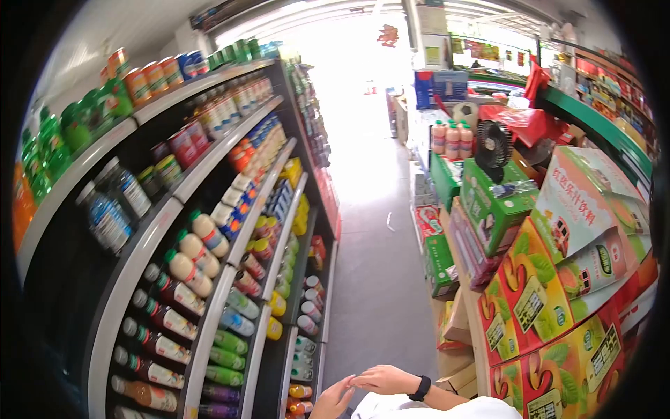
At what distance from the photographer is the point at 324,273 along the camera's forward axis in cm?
152.6

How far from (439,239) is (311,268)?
91.2cm

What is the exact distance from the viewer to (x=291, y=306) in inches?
39.69

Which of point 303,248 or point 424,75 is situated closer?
point 424,75

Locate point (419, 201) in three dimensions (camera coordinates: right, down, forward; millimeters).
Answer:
(667, -69, 1709)

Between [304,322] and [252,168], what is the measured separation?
880 millimetres

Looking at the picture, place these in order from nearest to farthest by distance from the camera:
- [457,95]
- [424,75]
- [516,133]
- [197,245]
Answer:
[197,245]
[516,133]
[424,75]
[457,95]

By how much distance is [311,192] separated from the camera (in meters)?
1.44

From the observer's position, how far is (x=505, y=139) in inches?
16.34

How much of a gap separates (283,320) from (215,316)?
0.55 m

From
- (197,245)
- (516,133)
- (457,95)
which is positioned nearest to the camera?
(197,245)

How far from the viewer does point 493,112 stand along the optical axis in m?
0.79

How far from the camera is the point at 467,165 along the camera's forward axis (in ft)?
1.99

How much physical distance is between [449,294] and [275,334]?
1.01 meters

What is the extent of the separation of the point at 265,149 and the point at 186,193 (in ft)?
1.81

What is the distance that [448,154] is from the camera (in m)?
0.93

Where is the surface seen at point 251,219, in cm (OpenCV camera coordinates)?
(-31.9, 3.4, 72.7)

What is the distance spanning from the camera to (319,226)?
1636 mm

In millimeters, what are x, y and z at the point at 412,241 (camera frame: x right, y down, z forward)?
(624, 275, 1771)

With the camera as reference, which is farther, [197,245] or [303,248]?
[303,248]

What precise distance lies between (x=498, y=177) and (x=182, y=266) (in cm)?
88.4

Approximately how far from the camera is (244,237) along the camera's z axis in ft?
2.17
